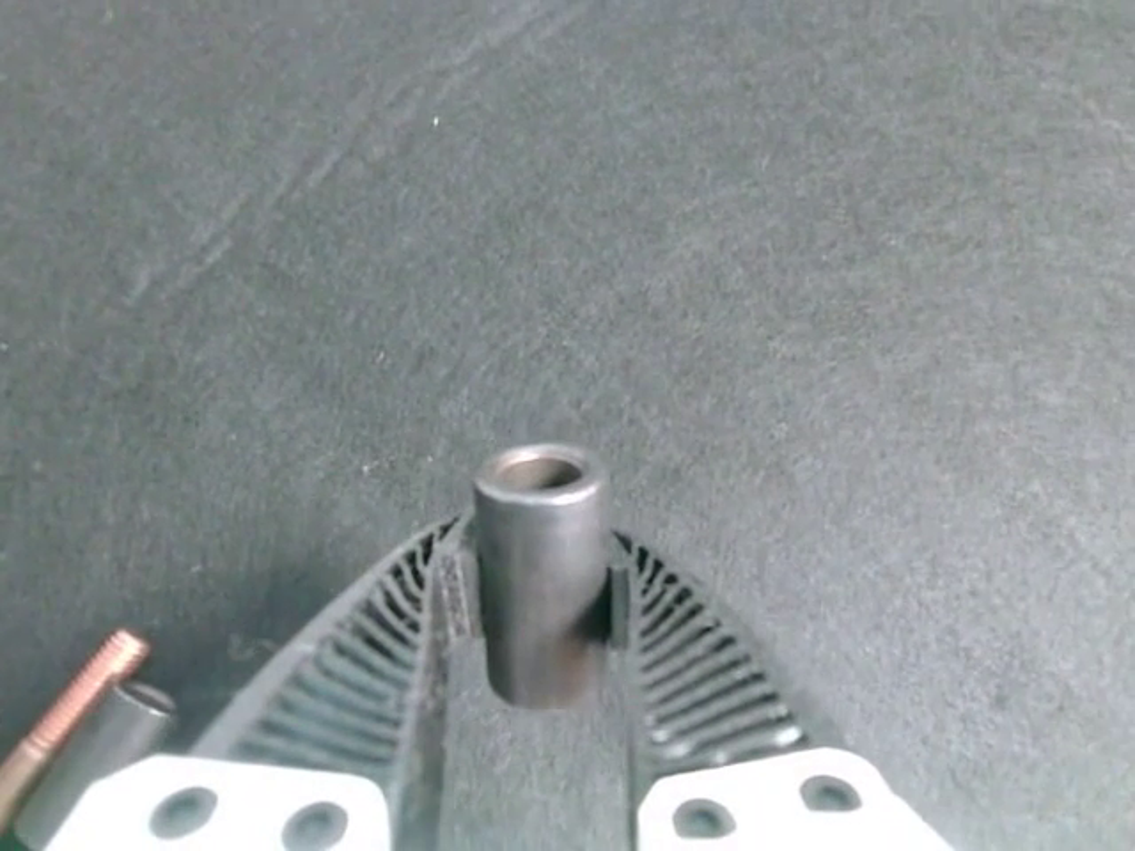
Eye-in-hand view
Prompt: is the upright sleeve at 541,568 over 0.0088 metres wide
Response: yes

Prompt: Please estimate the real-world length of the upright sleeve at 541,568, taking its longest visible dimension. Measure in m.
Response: 0.041 metres

